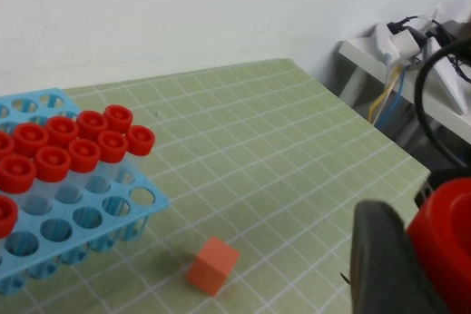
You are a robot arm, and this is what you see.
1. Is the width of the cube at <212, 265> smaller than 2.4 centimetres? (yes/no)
no
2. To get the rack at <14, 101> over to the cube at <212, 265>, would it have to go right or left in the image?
right
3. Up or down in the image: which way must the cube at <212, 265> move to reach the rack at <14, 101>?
up
